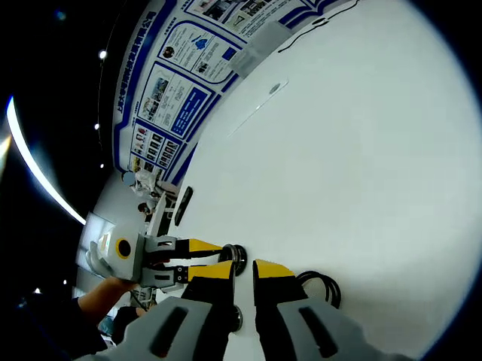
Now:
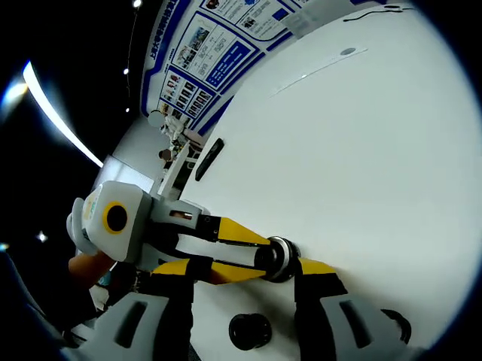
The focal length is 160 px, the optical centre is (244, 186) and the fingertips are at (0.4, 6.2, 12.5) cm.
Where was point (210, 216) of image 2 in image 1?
[182, 240]
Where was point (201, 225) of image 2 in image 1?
[178, 246]
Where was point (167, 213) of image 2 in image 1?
[156, 245]
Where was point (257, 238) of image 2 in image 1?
[214, 247]
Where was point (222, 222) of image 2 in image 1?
[190, 242]
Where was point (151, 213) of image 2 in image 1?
[145, 246]
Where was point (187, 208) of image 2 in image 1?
[168, 239]
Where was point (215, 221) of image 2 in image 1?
[186, 242]
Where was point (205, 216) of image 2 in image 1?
[180, 240]
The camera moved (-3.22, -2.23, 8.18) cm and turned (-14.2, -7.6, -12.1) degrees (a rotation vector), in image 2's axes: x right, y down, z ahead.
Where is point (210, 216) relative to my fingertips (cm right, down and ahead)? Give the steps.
In image 1: (182, 240)
Lens distortion: too large to triangulate
Estimated depth ≈ 14.3 cm
Right of the camera = (x − centre x) × depth ÷ focal length = (210 − 244) × 14.3 ÷ 160 = -3.0 cm
Down from the camera = (y − centre y) × depth ÷ focal length = (216 − 186) × 14.3 ÷ 160 = 2.7 cm
Offset = (right, down, depth) − fingertips = (-3.0, 2.7, 14.3) − (0.4, 6.2, 12.5) = (-3.4, -3.5, 1.8) cm
Would the fingertips close on that exact spot? no
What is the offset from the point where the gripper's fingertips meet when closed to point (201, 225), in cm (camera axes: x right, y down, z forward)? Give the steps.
In image 1: (178, 246)
Lens distortion: too large to triangulate
Estimated depth ≈ 14.1 cm
Right of the camera ≈ -3.9 cm
Down from the camera ≈ 3.6 cm
Offset = (right, down, depth) − fingertips = (-3.9, 3.6, 14.1) − (0.4, 6.2, 12.5) = (-4.3, -2.6, 1.6) cm
Would the fingertips close on that exact spot? no
